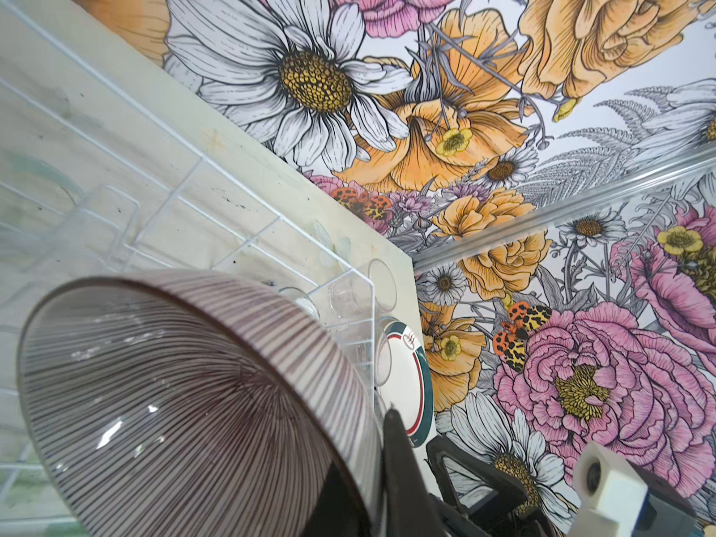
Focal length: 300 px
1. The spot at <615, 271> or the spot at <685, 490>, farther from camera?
spot at <615, 271>
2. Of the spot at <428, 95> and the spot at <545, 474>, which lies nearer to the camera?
spot at <428, 95>
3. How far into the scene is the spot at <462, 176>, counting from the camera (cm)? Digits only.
60.3
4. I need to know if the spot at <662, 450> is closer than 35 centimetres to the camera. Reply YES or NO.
NO.
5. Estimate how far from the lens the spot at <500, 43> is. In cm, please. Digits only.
38.6
